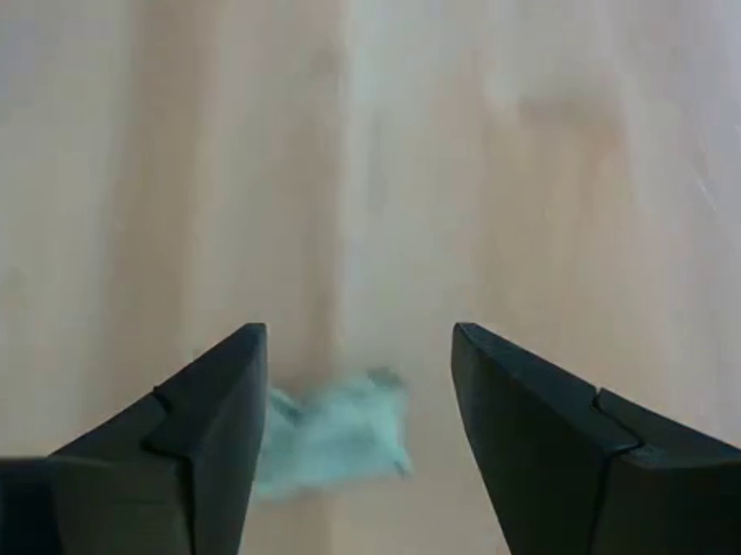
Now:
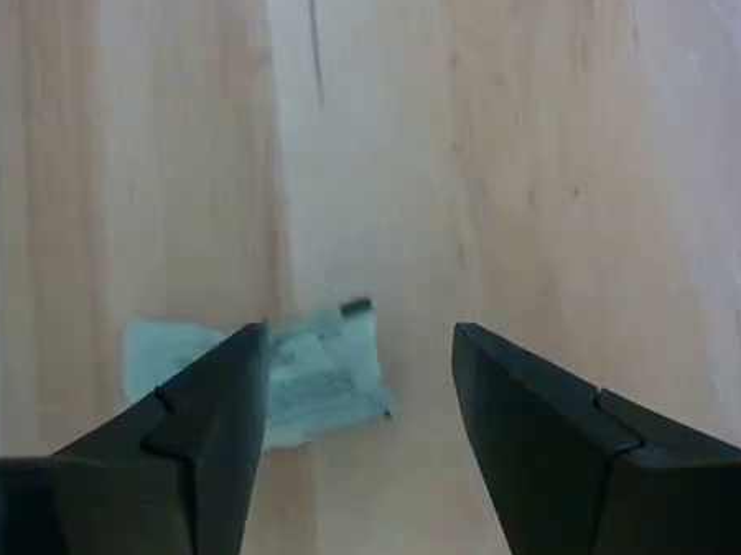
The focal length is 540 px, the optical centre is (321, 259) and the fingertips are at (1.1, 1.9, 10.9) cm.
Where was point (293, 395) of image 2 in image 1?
[324, 446]
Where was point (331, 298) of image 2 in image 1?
[367, 363]
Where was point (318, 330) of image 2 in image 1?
[353, 390]
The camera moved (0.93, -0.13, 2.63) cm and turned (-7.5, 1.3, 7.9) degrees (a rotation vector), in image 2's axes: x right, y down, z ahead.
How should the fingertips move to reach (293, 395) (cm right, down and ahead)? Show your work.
Same point in image 1: (324, 446)
Lens distortion: small
Corrected for the turn = (324, 446) rotated by (7.5, -1.3, -7.9) degrees = (332, 369)
Disparity in x = 332 - 293 = 39 px
Pixels from centre = 332 - 321 = 11 px
Depth = (focal length * move right - pixels from centre * move ahead) / disparity = (540 * 0.93 - 11 * 2.63) / 39 = (502.2 - 28.93) / 39 = 473.27 / 39 = 12.1 cm
Right of the camera = (x - centre x) * depth / focal length = (293 - 321) * 12.1 / 540 = -0.6 cm
Down from the camera = (y - centre y) * depth / focal length = (395 - 259) * 12.1 / 540 = 3.0 cm
From the fingertips = (right, down, depth) - fingertips = (-0.6, 3.0, 12.1) - (1.1, 1.9, 10.9) = (-1.7, 1.1, 1.2) cm
Between the fingers? maybe
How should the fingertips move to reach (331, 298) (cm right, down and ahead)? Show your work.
Same point in image 1: (367, 363)
Lens distortion: small
Corrected for the turn = (367, 363) rotated by (7.5, -1.3, -7.9) degrees = (363, 285)
Disparity in x = 363 - 331 = 32 px
Pixels from centre = 363 - 321 = 42 px
Depth = (focal length * move right - pixels from centre * move ahead) / disparity = (540 * 0.93 - 42 * 2.63) / 32 = (502.2 - 110.46) / 32 = 391.74 / 32 = 12.2 cm
Right of the camera = (x - centre x) * depth / focal length = (331 - 321) * 12.2 / 540 = 0.2 cm
Down from the camera = (y - centre y) * depth / focal length = (298 - 259) * 12.2 / 540 = 0.9 cm
From the fingertips = (right, down, depth) - fingertips = (0.2, 0.9, 12.2) - (1.1, 1.9, 10.9) = (-0.9, -1.0, 1.3) cm
Between the fingers? no
